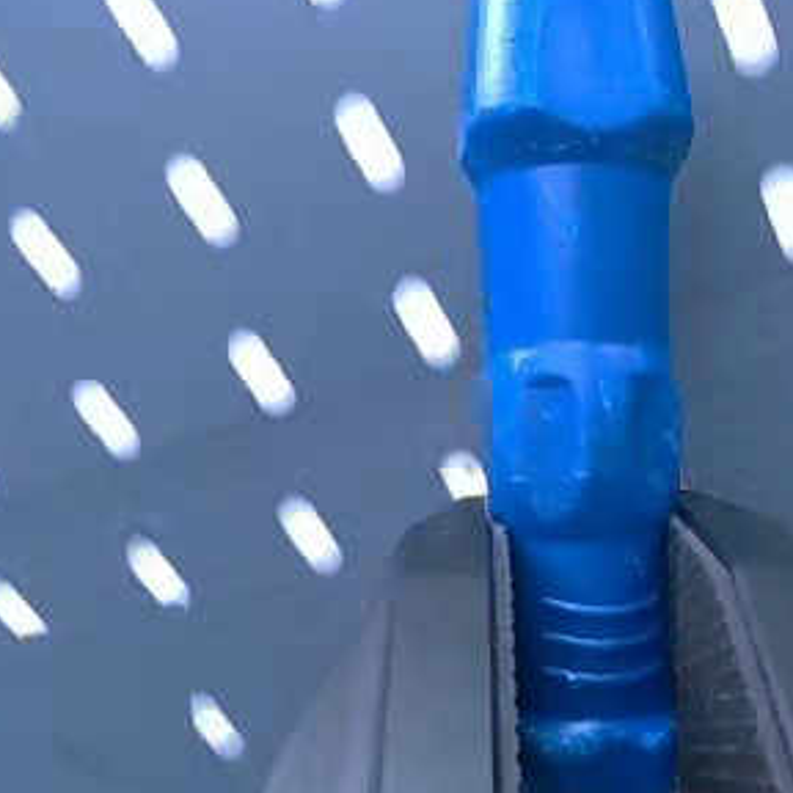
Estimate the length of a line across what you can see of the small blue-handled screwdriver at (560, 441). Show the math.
True span ≈ 1.6 cm
Edge pixels: (488, 441), (678, 441)
Span in pixels = 678 - 488 = 190 px
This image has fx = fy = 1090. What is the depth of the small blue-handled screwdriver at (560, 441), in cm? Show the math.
Distance from the camera = focal length * true span / span in pixels = 1090 * 1.6 / 190 = 9.2 cm
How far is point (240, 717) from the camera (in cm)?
14.7
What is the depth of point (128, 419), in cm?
13.8
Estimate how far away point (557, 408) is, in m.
0.086
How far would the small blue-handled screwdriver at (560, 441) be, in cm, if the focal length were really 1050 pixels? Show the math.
Distance from the camera = focal length * true span / span in pixels = 1050 * 1.6 / 190 = 8.8 cm
